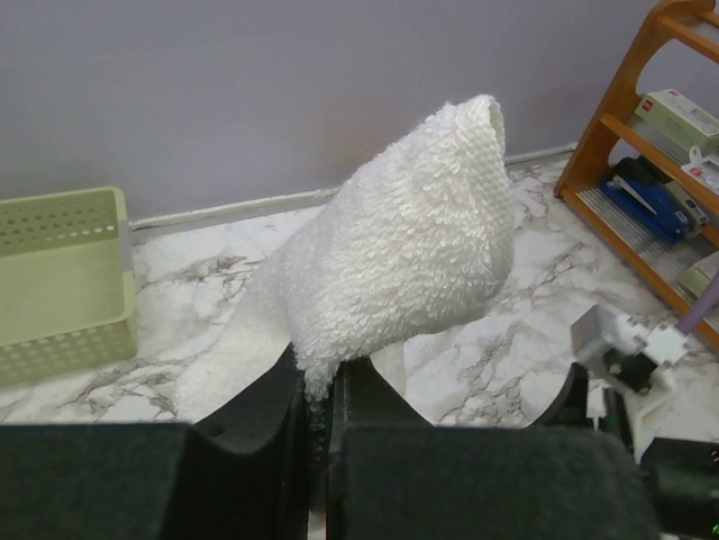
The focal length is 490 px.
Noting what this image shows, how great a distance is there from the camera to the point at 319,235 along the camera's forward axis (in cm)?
11.8

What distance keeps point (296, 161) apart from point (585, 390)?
0.508 metres

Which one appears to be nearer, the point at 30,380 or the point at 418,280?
the point at 418,280

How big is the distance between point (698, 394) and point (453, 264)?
66.0 cm

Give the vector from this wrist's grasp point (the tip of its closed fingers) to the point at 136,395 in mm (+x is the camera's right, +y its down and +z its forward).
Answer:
(-228, 113, 363)

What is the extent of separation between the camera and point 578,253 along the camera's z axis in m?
0.739

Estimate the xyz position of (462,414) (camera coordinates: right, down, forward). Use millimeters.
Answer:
(115, 162, 545)

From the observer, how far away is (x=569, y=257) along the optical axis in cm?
73.2

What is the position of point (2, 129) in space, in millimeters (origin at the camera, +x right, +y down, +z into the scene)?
(-389, -152, 519)

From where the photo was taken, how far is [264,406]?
0.276ft

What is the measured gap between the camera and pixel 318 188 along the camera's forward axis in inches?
30.08

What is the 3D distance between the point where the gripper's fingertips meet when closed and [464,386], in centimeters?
45.4

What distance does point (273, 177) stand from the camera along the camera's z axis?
71.3 cm

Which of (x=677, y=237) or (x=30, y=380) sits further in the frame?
(x=677, y=237)

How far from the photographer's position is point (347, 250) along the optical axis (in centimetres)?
10.5

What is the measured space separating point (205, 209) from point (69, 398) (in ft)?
1.015

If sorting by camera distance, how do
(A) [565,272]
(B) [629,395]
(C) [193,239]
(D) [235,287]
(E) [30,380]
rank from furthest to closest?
(A) [565,272], (C) [193,239], (D) [235,287], (E) [30,380], (B) [629,395]

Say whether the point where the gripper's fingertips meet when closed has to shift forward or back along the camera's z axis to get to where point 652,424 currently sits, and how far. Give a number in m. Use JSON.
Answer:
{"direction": "forward", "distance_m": 0.130}

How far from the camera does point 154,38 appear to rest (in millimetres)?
514

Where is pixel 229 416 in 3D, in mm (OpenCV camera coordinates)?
(-21, 24, 80)

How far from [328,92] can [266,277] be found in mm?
552

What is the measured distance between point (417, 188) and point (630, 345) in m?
0.219

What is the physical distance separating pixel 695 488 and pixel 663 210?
23.68 inches

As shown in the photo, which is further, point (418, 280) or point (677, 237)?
point (677, 237)

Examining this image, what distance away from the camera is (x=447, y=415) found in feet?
1.776

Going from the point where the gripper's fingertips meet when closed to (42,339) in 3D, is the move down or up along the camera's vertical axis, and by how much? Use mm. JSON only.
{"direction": "down", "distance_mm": 46}

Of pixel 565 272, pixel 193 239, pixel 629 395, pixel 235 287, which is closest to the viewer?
pixel 629 395
